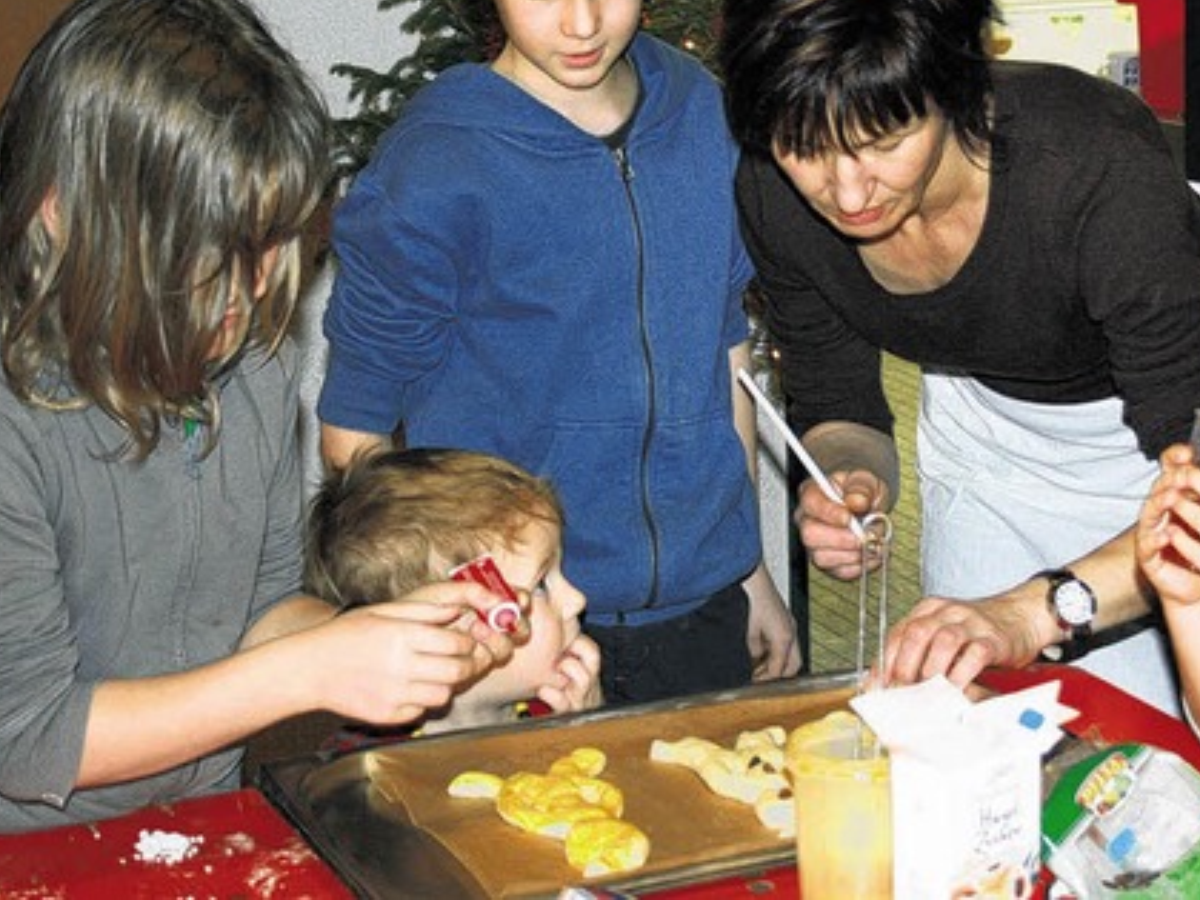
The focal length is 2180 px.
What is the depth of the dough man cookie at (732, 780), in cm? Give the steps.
Opposite edges: (650, 759), (786, 759)
Physical span ≈ 11.7 cm
Span in the image = 786 - 650 = 136 px
Distance = focal length * physical span / span in the image = 2180 * 11.7 / 136 = 187.5 cm
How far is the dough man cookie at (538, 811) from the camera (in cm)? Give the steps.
Opposite edges: (473, 771), (636, 871)
Physical span ≈ 15.8 cm
Span in the image = sqrt((636 - 473)^2 + (871 - 771)^2) = 191 px
Distance = focal length * physical span / span in the image = 2180 * 15.8 / 191 = 180.3 cm
